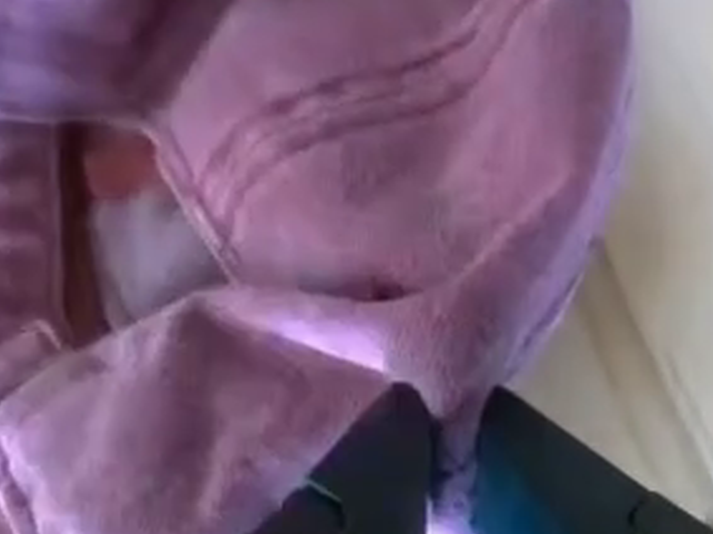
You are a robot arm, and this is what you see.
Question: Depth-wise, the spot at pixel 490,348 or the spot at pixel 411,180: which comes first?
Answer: the spot at pixel 490,348

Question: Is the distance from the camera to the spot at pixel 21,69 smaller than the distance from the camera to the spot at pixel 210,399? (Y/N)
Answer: N

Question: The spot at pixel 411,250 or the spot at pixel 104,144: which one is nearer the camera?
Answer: the spot at pixel 411,250

